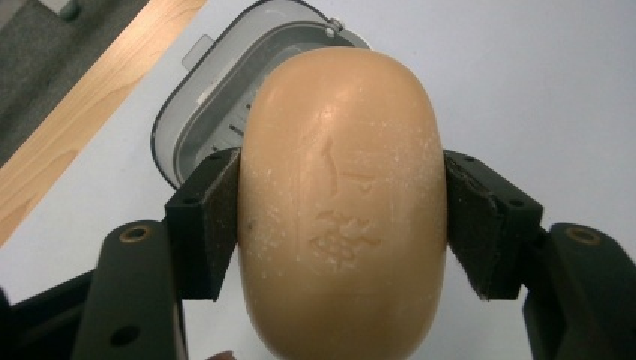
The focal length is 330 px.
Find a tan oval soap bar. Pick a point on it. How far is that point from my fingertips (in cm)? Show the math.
Where the fingertips would meet: pixel (332, 166), depth ≈ 10.8 cm
Tan oval soap bar: pixel (342, 191), depth ≈ 8.0 cm
Forward = object depth - fingertip depth = 8.0 - 10.8 = -2.8 cm
Right of the fingertips ≈ 0.1 cm
Down from the fingertips ≈ 0.7 cm
Straight-line distance = sqrt(forward^2 + right^2 + down^2) = sqrt((-2.8)^2 + 0.1^2 + 0.7^2) = 2.9 cm
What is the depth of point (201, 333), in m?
0.20
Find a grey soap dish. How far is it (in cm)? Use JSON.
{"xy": [281, 27], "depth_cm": 17.5}
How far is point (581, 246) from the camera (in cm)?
6.7
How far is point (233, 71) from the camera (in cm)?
18.5
